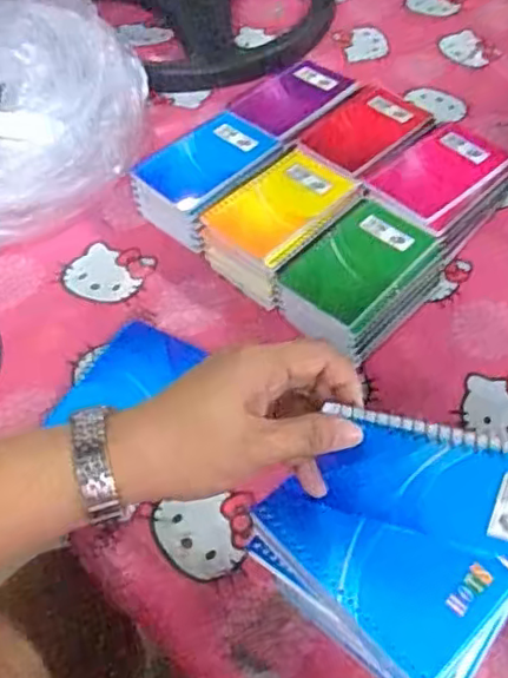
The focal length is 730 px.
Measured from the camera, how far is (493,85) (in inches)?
34.20

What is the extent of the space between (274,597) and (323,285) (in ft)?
0.80

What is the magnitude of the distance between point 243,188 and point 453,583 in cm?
40.8

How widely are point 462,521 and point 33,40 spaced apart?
0.63 m

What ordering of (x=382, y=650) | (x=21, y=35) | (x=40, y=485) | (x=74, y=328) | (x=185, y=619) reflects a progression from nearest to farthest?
(x=40, y=485), (x=382, y=650), (x=185, y=619), (x=74, y=328), (x=21, y=35)

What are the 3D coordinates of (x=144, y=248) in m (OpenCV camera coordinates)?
(-0.106, -0.090, 0.719)

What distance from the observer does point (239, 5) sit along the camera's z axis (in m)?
0.97

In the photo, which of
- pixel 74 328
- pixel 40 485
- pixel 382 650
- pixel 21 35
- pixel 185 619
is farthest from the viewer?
pixel 21 35

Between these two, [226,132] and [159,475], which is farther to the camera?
[226,132]

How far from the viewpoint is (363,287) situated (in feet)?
1.98

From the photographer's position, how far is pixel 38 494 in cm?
34.7

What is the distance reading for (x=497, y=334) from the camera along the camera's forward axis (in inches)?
24.96

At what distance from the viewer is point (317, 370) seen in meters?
0.37

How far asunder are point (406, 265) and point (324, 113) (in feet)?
0.72

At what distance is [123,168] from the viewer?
721mm

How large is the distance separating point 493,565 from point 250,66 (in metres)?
0.66

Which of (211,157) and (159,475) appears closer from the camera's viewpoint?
(159,475)

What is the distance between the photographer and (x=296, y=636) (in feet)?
1.65

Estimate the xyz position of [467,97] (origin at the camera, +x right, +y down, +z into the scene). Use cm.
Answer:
(26.3, -29.8, 86.1)

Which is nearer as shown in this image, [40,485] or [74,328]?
[40,485]

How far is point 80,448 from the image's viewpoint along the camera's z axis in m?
0.35

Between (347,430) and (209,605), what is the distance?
0.720 feet

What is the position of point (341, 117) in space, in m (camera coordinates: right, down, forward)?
(0.089, -0.227, 0.728)
